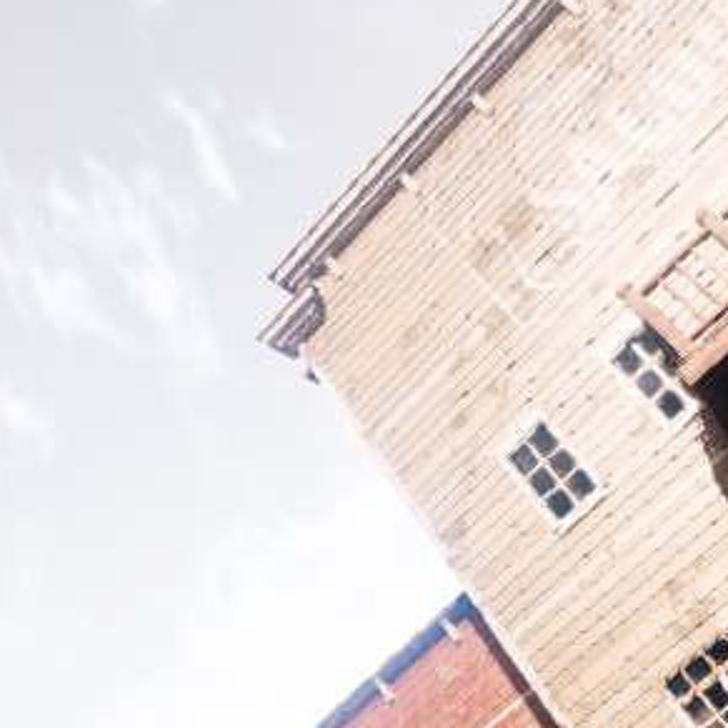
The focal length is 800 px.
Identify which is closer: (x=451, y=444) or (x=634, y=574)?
(x=634, y=574)

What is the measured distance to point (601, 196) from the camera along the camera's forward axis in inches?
477

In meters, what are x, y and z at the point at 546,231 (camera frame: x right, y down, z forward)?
(2.83, -1.93, 12.45)

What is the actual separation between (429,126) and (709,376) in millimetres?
8522

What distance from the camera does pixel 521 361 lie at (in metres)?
11.9

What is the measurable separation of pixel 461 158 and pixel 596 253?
3243mm

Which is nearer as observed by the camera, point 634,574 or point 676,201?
point 634,574

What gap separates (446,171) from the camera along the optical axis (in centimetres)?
1401

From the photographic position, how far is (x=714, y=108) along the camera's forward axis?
11540mm

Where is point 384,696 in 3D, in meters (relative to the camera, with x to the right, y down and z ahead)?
(0.39, 6.32, 14.37)

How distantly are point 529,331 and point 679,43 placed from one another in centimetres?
469

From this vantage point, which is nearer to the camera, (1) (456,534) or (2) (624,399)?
(2) (624,399)

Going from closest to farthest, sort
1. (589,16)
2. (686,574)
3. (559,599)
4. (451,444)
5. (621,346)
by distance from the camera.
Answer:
(686,574)
(559,599)
(621,346)
(451,444)
(589,16)

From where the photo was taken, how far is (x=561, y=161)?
1275 centimetres

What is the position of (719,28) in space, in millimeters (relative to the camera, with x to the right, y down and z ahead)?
(5156, -4692, 11981)

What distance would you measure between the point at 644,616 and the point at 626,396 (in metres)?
3.01

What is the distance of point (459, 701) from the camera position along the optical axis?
13474mm

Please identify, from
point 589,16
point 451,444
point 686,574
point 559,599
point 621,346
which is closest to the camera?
point 686,574

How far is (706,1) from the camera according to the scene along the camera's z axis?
12255mm

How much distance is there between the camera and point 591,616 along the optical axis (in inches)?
389

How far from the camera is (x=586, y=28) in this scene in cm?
1336

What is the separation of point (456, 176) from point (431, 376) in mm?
3450

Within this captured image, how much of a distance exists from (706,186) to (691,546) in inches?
198
